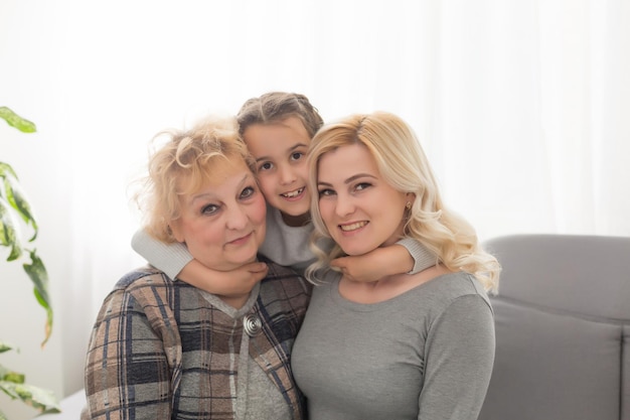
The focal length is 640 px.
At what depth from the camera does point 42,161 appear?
2.49 meters

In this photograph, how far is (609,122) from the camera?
1974 millimetres

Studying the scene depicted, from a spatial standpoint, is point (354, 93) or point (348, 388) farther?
point (354, 93)

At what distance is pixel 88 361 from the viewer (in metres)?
1.44

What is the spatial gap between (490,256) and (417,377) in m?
0.35

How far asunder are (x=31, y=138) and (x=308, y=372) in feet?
5.14

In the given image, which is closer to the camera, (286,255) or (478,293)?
(478,293)

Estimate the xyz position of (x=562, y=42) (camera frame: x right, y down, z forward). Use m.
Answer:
(0.78, -0.53, 2.03)

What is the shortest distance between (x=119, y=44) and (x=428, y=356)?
186cm

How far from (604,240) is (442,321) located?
633 mm

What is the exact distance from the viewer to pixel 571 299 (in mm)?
1694

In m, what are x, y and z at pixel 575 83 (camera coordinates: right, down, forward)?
(0.82, -0.40, 2.03)

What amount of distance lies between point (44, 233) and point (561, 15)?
202cm

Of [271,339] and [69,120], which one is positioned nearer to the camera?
[271,339]

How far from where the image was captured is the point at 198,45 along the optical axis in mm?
2562

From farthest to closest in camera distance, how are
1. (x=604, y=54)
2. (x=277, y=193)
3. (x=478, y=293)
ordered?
(x=604, y=54)
(x=277, y=193)
(x=478, y=293)

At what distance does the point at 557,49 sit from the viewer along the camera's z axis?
2.04m

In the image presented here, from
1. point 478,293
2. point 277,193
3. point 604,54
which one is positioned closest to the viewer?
point 478,293

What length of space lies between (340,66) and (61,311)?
1461 millimetres

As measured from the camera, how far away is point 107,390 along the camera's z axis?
1.39m

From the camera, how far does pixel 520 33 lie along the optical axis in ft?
6.81

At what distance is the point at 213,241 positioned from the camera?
1496 millimetres

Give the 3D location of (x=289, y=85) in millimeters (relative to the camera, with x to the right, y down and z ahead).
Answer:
(-97, -470, 2424)
